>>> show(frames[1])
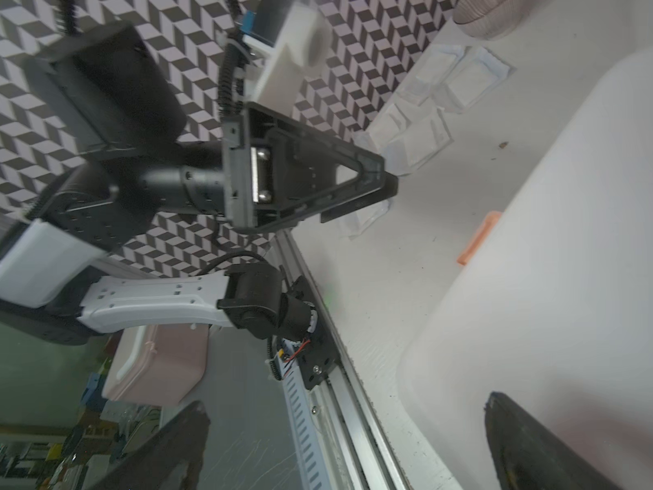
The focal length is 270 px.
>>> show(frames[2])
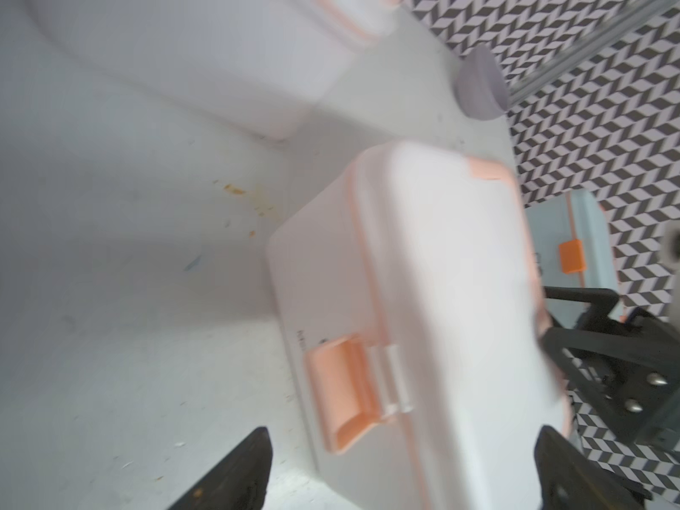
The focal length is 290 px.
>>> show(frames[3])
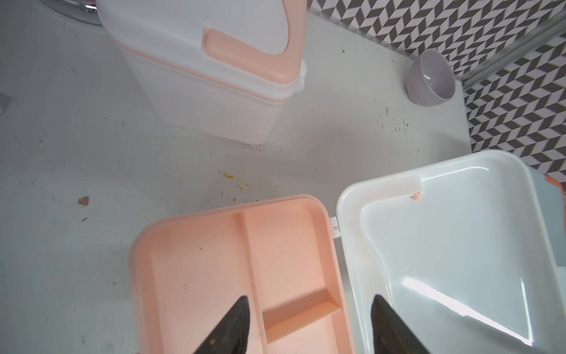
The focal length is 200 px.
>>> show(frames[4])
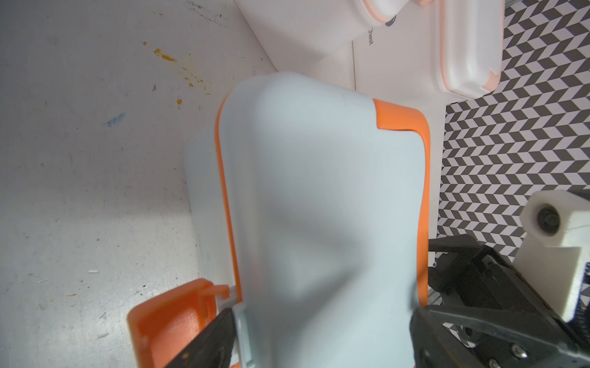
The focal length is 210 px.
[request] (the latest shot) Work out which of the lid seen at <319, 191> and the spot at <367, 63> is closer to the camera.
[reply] the lid seen at <319, 191>
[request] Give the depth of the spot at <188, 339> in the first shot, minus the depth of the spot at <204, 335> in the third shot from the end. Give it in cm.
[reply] 39.7 cm
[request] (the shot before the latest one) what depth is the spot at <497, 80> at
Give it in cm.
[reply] 57.8 cm
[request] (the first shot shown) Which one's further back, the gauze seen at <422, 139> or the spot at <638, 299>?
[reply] the gauze seen at <422, 139>
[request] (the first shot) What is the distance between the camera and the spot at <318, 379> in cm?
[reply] 36.7 cm
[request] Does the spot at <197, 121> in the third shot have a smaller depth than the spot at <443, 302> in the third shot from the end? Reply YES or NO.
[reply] NO
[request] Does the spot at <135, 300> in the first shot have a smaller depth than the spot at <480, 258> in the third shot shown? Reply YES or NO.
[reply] NO
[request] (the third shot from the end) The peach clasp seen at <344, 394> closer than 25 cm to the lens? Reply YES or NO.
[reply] YES
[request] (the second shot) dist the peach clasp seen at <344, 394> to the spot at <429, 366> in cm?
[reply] 4.4 cm
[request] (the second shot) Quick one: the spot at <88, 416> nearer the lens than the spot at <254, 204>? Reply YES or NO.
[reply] YES
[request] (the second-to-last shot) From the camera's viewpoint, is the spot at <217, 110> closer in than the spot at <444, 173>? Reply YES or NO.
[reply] NO
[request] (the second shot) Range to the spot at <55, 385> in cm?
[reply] 17.3 cm
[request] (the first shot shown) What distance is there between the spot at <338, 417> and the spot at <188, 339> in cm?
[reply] 43.0 cm
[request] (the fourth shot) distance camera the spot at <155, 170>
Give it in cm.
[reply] 17.9 cm
